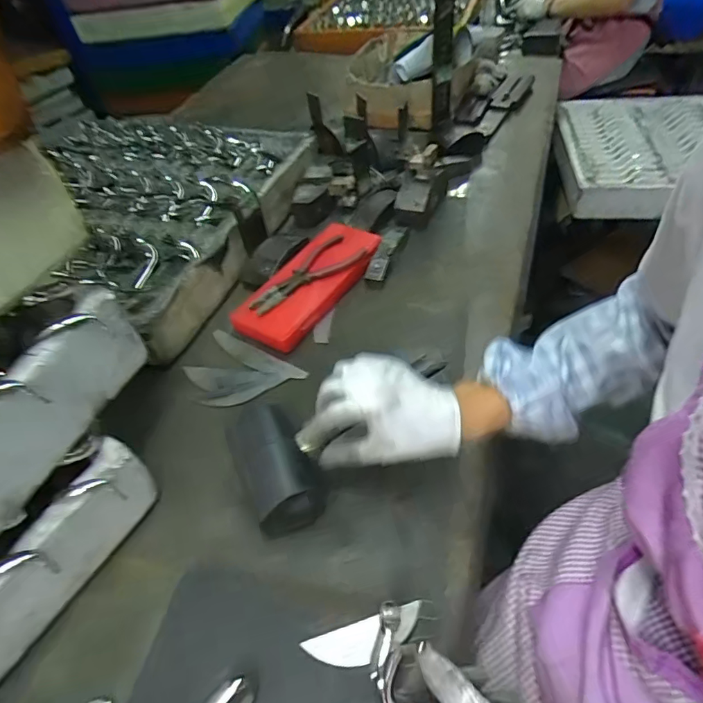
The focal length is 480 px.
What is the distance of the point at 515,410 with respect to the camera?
0.40 metres

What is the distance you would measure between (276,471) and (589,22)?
1906mm

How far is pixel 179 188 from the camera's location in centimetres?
81.3

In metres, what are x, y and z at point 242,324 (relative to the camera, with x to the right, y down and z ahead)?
(-0.143, -0.036, 0.629)

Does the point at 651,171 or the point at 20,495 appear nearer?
the point at 20,495

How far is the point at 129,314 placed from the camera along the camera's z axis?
583 mm

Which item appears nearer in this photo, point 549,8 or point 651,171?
point 651,171

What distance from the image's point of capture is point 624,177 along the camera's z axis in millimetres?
1233

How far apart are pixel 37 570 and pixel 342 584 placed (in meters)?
0.25

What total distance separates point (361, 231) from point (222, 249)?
21.5 centimetres

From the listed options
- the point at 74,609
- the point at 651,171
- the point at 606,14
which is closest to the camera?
the point at 74,609

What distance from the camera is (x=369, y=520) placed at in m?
0.46

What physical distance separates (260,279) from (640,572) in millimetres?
578

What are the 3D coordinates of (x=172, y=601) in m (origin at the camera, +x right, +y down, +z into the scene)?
(-0.162, 0.227, 0.434)

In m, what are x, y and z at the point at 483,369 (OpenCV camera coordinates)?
(0.122, 0.016, 0.439)

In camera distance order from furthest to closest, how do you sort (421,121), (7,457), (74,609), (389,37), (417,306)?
(389,37) → (421,121) → (417,306) → (74,609) → (7,457)

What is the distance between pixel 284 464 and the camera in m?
0.43

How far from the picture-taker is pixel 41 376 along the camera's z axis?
13.96 inches

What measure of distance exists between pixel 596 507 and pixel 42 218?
523mm

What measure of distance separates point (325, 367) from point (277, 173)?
1.253 ft

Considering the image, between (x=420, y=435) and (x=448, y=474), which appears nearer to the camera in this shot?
(x=420, y=435)

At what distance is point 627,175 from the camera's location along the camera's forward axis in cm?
123.5

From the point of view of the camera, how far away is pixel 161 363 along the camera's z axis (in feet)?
2.03
